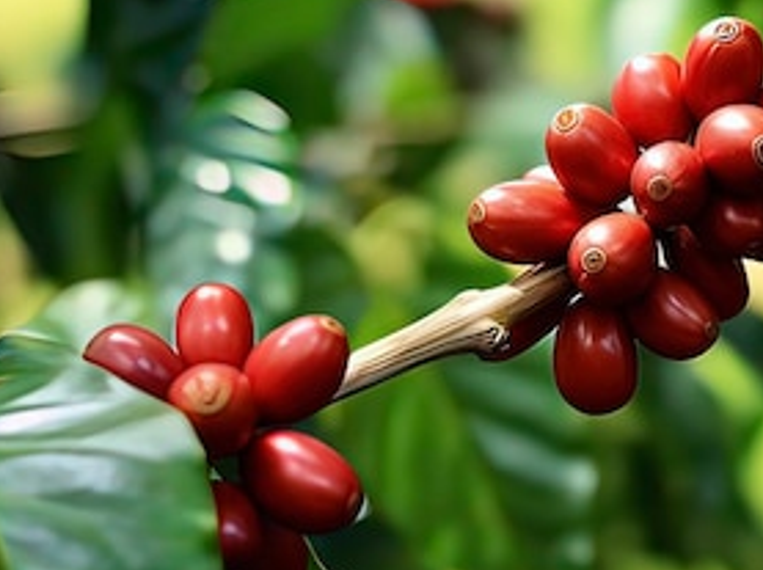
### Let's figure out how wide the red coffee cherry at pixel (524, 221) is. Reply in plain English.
The red coffee cherry at pixel (524, 221) is roughly 1.0 centimeters across.

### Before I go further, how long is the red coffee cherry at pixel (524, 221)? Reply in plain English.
Along its longest axis, the red coffee cherry at pixel (524, 221) measures 1.5 centimeters.

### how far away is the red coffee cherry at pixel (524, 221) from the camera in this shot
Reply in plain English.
From where the picture was taken, the red coffee cherry at pixel (524, 221) is about 30.2 centimeters away.

